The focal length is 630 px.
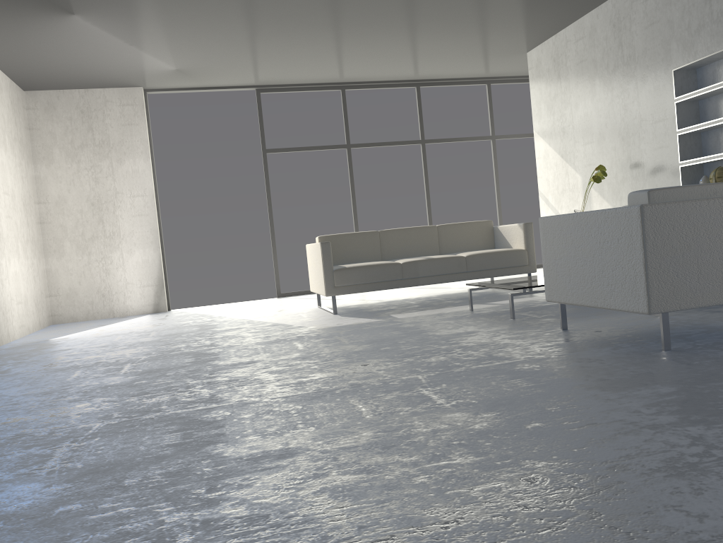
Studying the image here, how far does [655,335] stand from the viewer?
113 inches

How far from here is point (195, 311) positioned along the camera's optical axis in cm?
669

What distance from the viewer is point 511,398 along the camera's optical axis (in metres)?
2.04

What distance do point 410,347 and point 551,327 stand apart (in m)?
0.81

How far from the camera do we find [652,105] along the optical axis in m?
5.20

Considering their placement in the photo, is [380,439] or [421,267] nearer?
[380,439]

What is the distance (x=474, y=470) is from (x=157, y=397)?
1.57m

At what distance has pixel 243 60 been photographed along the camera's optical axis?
632cm

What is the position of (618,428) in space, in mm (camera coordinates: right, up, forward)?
(672, -412, 1640)

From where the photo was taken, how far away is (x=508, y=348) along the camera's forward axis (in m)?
2.89

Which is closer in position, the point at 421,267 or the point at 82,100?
the point at 421,267

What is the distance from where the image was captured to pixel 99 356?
3.94m

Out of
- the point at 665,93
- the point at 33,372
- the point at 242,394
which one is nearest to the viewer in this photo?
the point at 242,394

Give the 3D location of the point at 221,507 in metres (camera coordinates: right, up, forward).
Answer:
(-0.31, -0.52, 1.38)

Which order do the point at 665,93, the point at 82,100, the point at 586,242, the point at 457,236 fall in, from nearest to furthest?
the point at 586,242 → the point at 665,93 → the point at 457,236 → the point at 82,100

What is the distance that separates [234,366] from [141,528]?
1822 mm

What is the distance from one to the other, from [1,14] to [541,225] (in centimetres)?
422

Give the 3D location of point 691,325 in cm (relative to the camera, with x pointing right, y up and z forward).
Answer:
(160, -26, 303)

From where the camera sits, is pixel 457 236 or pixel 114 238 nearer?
pixel 457 236

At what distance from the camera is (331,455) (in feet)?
5.41

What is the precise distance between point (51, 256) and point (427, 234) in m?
4.05

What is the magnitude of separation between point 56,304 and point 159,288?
108 cm

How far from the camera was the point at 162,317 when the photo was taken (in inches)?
249
